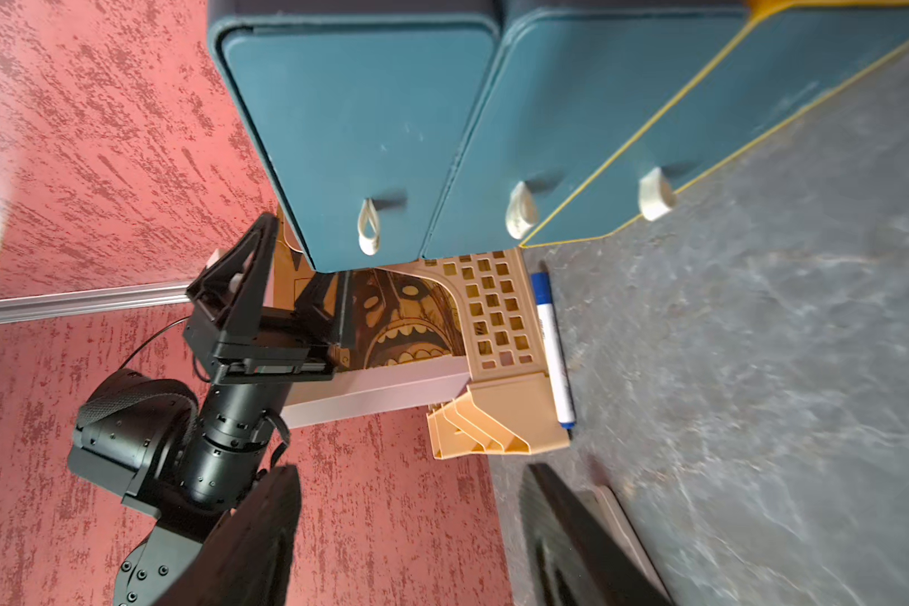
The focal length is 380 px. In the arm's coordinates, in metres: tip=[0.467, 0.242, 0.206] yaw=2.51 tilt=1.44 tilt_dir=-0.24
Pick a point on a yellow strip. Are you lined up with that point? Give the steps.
Yellow strip: at (595, 176)
Spot straight below the gripper: right of the picture
Error right in the picture ~ -0.119 m
Error up in the picture ~ -0.005 m
Picture right, in the arm's axes = (cos(yaw), sin(yaw)) = (cos(2.51), sin(2.51)) = (-0.807, 0.590)
Picture up, in the arm's axes = (-sin(yaw), cos(yaw)) = (-0.590, -0.807)
Move = error right * picture right + error up * picture up = -0.119 * (-0.807, 0.590) + (-0.005) * (-0.590, -0.807) = (0.099, -0.066) m
Goal = tip + move = (0.467, 0.242) + (0.099, -0.066) = (0.566, 0.176) m
Length of the move = sqrt(0.099**2 + (-0.066)**2) = 0.119 m
Lined up (within 0.02 m)? 0.119 >= 0.02, so no
